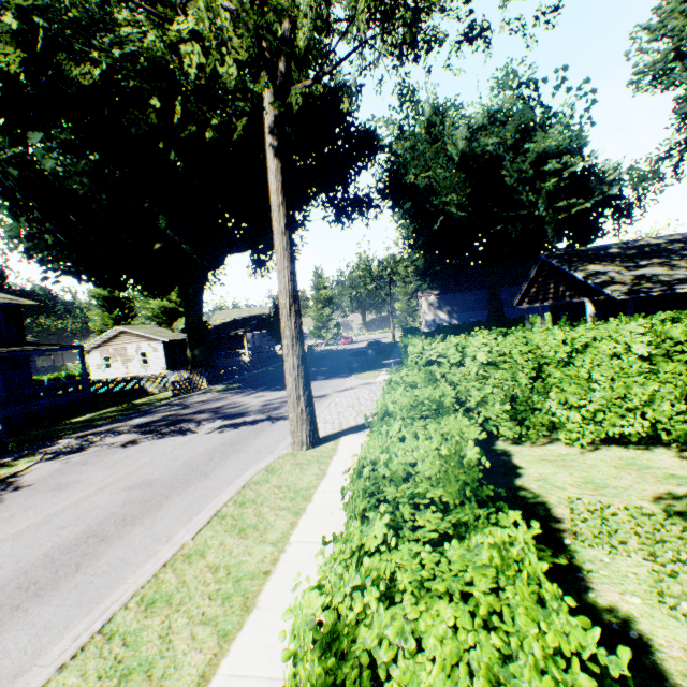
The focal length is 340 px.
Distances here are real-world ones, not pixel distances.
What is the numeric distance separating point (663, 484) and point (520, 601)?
7.17 m

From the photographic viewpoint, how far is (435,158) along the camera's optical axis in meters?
33.3

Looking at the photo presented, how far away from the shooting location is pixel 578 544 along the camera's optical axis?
5.08m

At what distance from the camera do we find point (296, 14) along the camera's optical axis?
8375 millimetres

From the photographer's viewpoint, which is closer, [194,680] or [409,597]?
[409,597]

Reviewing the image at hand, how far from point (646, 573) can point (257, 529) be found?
5.86m

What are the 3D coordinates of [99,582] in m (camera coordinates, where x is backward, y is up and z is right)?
(-5.57, -3.88, -3.96)

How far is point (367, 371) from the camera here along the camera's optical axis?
83.1 ft

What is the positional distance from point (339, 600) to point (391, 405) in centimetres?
431

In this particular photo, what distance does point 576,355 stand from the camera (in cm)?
820

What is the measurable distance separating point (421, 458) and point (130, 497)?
27.5 ft

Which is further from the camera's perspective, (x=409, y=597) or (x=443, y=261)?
(x=443, y=261)

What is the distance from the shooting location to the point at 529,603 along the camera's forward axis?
163 cm

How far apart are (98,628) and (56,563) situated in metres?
2.67

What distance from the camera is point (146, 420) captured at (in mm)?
17719

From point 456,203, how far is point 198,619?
3698cm

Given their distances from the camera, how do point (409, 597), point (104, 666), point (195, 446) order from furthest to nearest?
point (195, 446), point (104, 666), point (409, 597)

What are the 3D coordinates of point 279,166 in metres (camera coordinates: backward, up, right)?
(-10.40, 5.35, -1.93)

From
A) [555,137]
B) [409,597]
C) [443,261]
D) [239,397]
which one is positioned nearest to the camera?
[409,597]

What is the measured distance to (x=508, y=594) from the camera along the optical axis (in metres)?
1.67

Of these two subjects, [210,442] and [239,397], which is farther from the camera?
[239,397]

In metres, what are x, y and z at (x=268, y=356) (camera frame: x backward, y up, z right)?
(-40.69, -1.59, -8.84)

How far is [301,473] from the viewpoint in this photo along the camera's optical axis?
8.60 m
